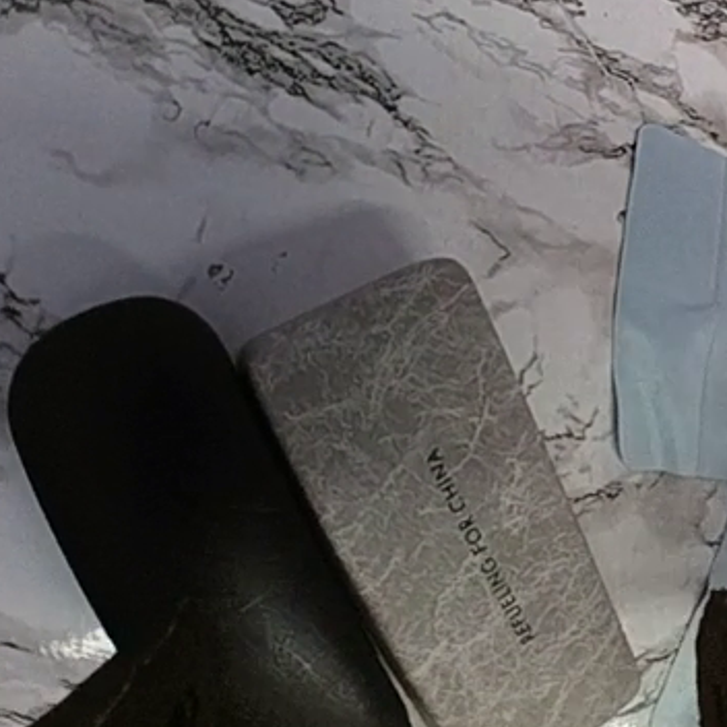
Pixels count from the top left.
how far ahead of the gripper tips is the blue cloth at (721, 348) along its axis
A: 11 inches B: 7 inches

B

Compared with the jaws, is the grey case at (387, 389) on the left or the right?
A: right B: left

B

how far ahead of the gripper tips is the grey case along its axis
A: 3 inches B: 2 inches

A

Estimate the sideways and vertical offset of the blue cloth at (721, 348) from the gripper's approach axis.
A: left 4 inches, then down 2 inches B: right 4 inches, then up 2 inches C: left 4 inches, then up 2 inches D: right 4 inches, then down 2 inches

D

